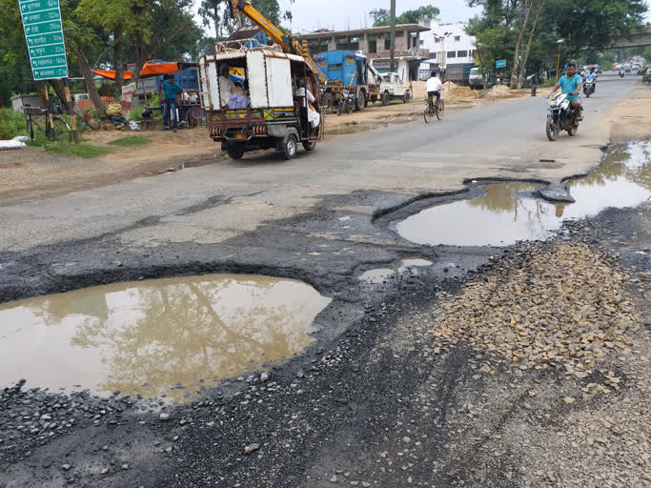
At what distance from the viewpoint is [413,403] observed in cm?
261

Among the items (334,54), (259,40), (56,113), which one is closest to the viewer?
(56,113)

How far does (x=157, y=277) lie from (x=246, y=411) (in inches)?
93.5

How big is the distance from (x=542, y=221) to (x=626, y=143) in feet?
25.4

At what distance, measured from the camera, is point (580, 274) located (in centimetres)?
412

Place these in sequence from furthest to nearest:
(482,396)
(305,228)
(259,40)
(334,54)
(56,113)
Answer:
(334,54) > (259,40) > (56,113) > (305,228) > (482,396)

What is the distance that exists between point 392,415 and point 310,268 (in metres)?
2.20

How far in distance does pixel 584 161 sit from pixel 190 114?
44.4 ft

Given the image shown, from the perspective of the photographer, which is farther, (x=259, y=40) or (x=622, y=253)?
(x=259, y=40)

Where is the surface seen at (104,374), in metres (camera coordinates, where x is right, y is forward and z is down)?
(-1.39, 3.17, 0.82)

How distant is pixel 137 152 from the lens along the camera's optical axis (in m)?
13.7

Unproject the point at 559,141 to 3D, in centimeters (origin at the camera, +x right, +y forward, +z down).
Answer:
(559, 1218, -245)

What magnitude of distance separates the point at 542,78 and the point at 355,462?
67.5 metres

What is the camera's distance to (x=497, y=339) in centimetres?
316

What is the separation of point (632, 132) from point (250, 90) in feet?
33.7

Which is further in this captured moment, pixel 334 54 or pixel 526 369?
pixel 334 54

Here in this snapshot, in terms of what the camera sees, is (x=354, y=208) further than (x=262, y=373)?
Yes

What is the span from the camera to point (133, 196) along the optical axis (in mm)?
7984

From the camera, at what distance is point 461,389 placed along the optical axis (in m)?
2.70

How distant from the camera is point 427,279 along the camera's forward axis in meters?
4.24

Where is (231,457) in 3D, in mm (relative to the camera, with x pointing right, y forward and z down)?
(-424, 2267, 956)

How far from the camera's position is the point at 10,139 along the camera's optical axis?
13.9m

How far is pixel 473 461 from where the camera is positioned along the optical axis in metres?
2.19
